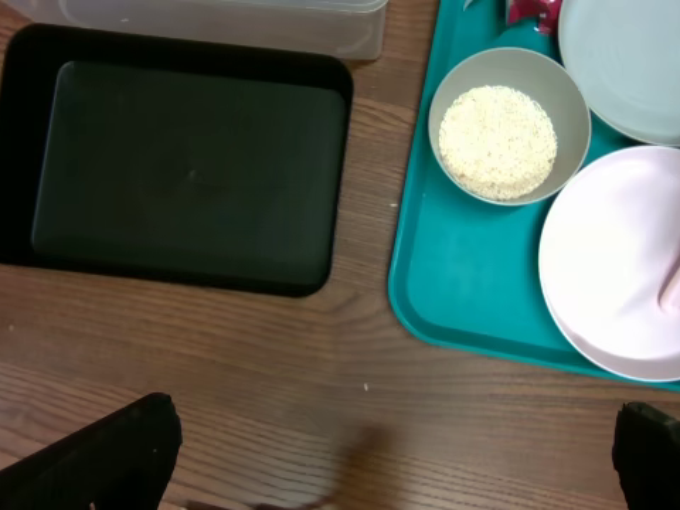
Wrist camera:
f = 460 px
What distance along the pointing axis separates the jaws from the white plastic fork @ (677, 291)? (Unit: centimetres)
roughly 25.5 centimetres
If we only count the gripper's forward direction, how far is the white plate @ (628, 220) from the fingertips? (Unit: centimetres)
roughly 28.4 centimetres
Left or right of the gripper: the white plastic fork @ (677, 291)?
right
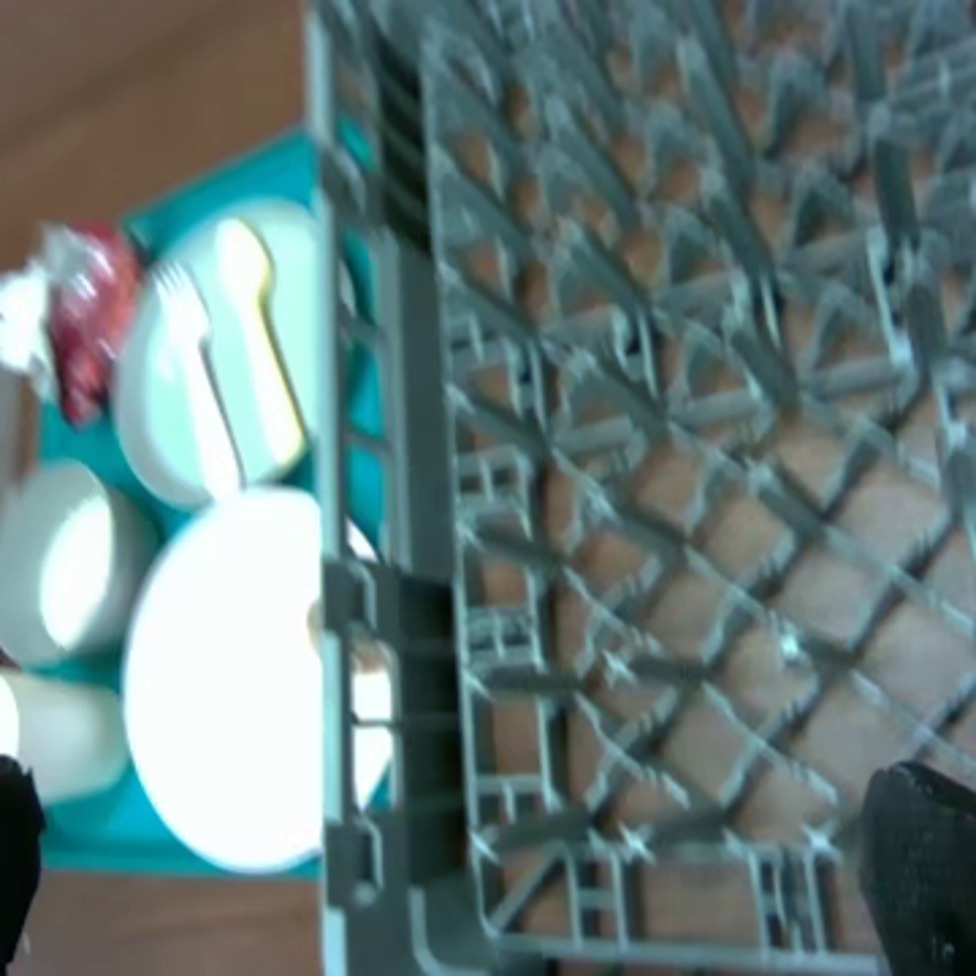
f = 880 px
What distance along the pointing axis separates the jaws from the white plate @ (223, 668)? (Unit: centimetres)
roughly 32.3 centimetres
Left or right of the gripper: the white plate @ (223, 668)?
left
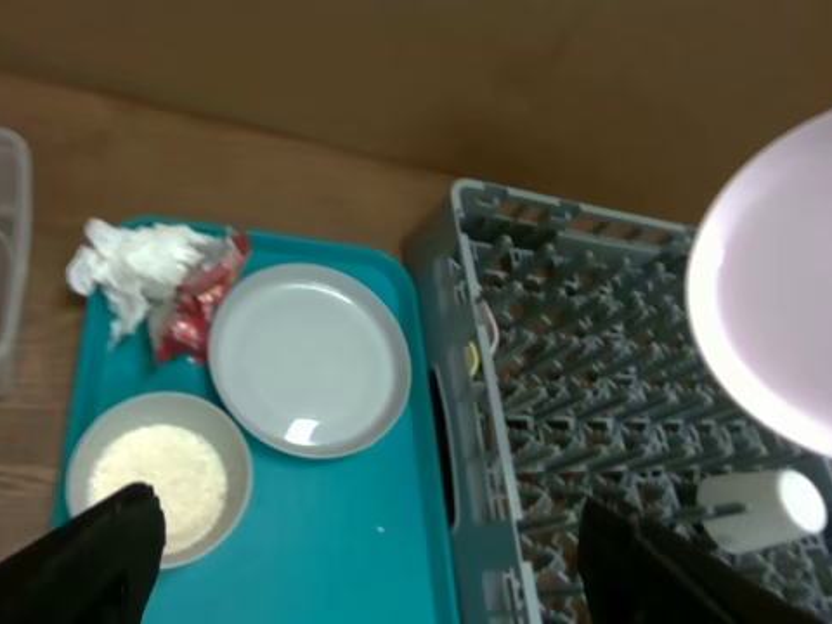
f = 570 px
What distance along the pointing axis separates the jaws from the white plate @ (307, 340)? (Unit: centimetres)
roughly 39.1 centimetres
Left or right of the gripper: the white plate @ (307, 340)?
left
